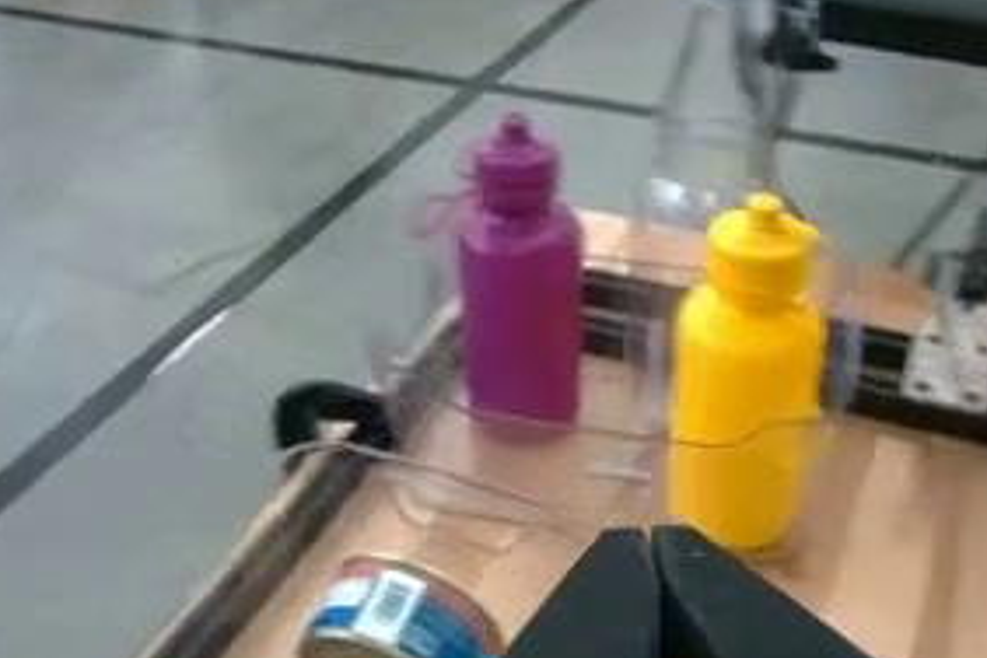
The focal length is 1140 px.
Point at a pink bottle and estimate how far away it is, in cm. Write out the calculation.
Pixel: (519, 257)
Opposite edges: (521, 117), (521, 425)
Size in pixels = 425 - 117 = 308 px
True size ≈ 18.0 cm
Depth = focal length × true size / size in pixels = 1140 × 18.0 / 308 = 66.6 cm
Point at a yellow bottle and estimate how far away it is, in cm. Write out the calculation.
Pixel: (754, 327)
Opposite edges: (673, 366), (819, 378)
Size in pixels = √((819 - 673)² + (378 - 366)²) = 146 px
True size ≈ 7.1 cm
Depth = focal length × true size / size in pixels = 1140 × 7.1 / 146 = 55.4 cm
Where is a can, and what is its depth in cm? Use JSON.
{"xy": [404, 638], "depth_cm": 46.8}
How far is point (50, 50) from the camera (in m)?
3.612
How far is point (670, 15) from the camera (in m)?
3.735
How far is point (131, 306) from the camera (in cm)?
240.7
